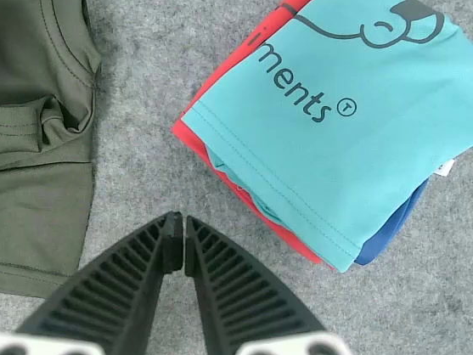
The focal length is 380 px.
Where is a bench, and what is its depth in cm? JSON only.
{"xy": [142, 42], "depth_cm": 28.3}
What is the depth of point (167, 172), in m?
0.29
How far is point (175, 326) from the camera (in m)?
0.29
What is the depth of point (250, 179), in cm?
22.9
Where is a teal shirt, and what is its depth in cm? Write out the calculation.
Pixel: (371, 144)
Endpoints: (256, 29), (426, 183)
Size in pixels = √((426 - 256)² + (183 - 29)²) = 229 px
Real size ≈ 14.6 cm
Depth = focal length · real size / size in pixels = 380 · 14.6 / 229 = 24.2 cm
